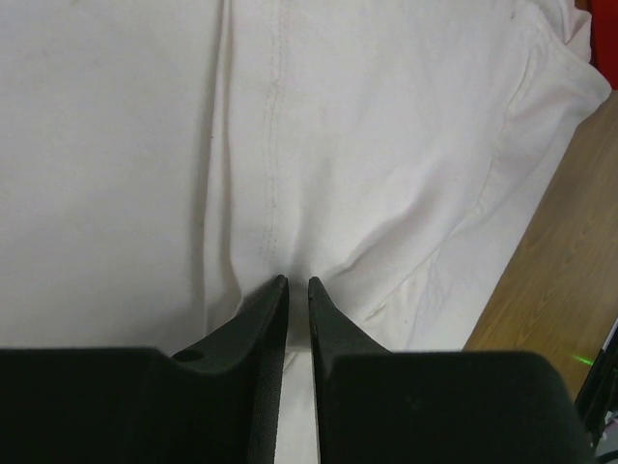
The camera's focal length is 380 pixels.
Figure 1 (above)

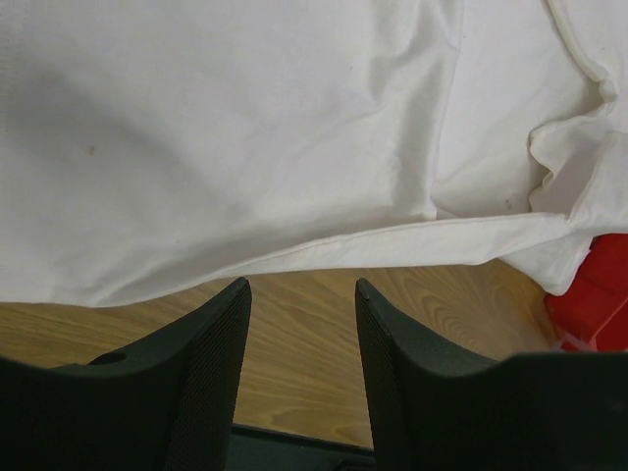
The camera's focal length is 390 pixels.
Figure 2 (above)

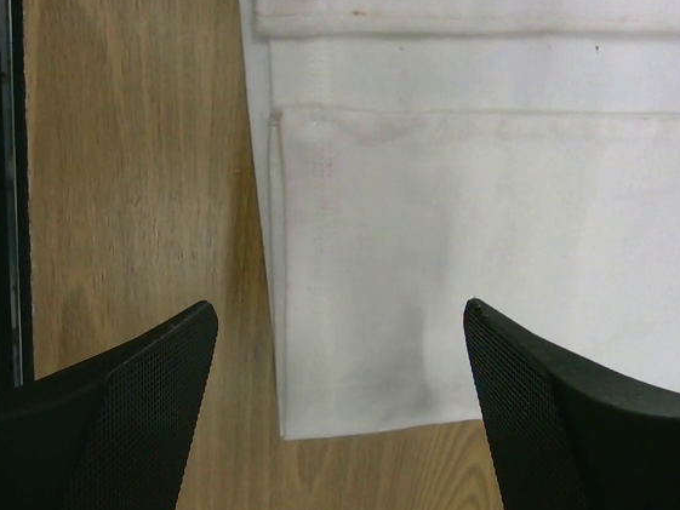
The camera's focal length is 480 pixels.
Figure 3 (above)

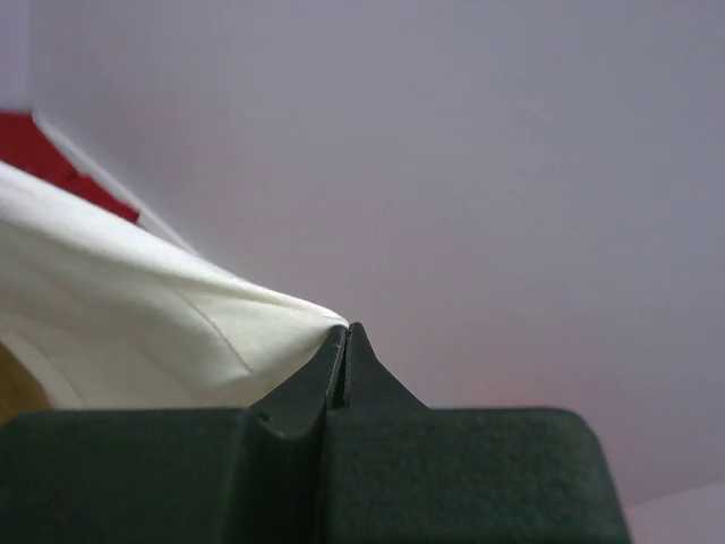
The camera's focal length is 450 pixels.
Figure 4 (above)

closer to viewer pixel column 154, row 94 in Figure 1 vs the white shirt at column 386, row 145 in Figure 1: Pixel column 154, row 94 in Figure 1
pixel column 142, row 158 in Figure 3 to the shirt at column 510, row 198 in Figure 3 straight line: 14 cm
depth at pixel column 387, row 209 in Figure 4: 59 cm
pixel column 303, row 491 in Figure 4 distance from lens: 5 cm
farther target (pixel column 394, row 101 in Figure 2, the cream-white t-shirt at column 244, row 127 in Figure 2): Pixel column 394, row 101 in Figure 2
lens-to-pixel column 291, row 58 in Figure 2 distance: 19 cm
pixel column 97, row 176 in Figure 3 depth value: 17 cm
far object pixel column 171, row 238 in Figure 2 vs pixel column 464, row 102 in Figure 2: Pixel column 464, row 102 in Figure 2
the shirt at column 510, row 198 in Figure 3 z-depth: 18 cm
